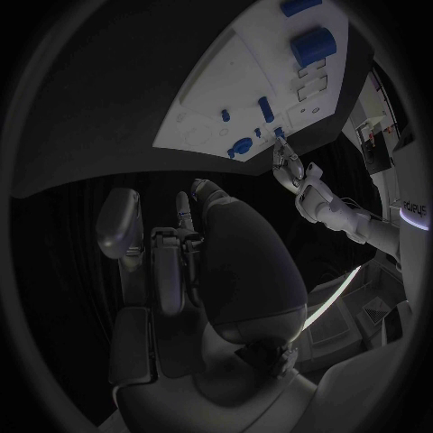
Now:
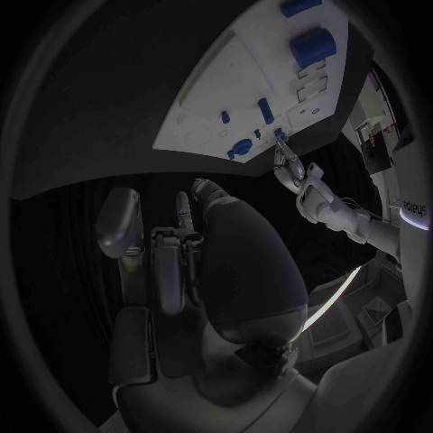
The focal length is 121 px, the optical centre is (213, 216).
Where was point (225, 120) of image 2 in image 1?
[226, 118]
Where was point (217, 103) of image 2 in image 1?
[218, 101]
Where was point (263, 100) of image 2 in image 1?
[264, 99]
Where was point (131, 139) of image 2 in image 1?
[131, 137]
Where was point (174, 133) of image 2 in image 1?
[174, 131]
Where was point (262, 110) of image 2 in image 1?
[263, 108]
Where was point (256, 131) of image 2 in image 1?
[256, 130]
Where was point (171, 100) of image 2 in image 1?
[172, 98]
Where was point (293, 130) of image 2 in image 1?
[293, 129]
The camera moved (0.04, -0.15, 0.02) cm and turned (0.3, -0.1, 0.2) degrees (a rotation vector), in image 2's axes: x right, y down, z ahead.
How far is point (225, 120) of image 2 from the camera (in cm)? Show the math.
In image 1: (226, 118)
Lens distortion: too large to triangulate
Depth ≈ 18.4 cm
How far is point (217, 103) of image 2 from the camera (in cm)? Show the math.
In image 1: (218, 101)
Lens distortion: too large to triangulate
Depth ≈ 16.0 cm
